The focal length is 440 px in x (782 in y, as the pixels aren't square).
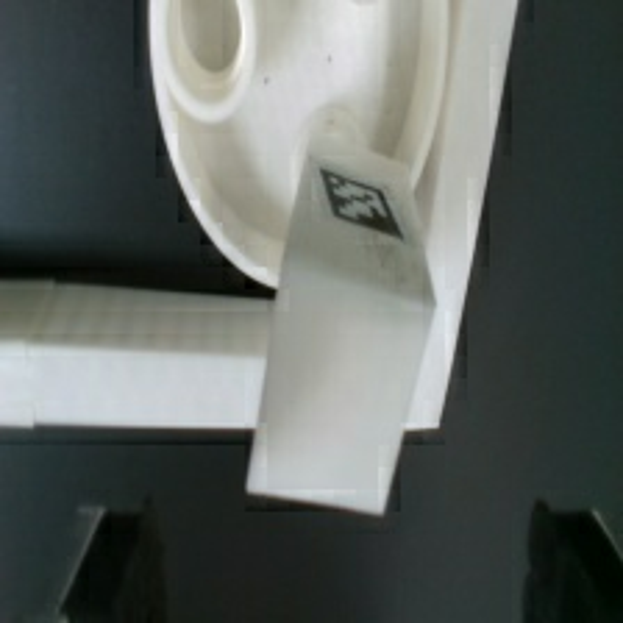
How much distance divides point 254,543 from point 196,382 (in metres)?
0.088

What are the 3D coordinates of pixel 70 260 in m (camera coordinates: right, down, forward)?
(-0.104, -0.011, 0.188)

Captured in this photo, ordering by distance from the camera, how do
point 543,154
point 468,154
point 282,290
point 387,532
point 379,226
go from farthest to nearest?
point 387,532 → point 543,154 → point 468,154 → point 379,226 → point 282,290

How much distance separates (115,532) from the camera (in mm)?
74

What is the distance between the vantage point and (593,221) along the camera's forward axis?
22.1 cm

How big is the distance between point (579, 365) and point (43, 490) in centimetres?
28.4

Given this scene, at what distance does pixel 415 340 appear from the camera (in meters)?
0.099

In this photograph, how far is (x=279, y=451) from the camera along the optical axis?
10.2 centimetres

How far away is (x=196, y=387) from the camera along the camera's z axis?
17.9cm

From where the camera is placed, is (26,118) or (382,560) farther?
(382,560)

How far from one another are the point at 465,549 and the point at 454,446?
0.048m

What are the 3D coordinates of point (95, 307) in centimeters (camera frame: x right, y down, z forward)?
(-9.1, 0.0, 18.3)

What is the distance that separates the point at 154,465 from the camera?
222mm

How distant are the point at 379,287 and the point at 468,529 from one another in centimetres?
20.3

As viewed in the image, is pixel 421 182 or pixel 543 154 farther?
pixel 543 154

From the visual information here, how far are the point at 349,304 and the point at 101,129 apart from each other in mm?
129

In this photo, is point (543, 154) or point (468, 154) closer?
point (468, 154)

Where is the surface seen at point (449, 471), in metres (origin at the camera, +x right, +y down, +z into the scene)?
(0.076, 0.053, 0.251)

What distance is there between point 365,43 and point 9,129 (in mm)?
140

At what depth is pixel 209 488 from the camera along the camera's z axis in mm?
231

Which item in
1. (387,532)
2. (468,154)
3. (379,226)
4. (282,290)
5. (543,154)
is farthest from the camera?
(387,532)

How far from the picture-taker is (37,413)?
171mm

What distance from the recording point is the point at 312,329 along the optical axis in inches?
3.73
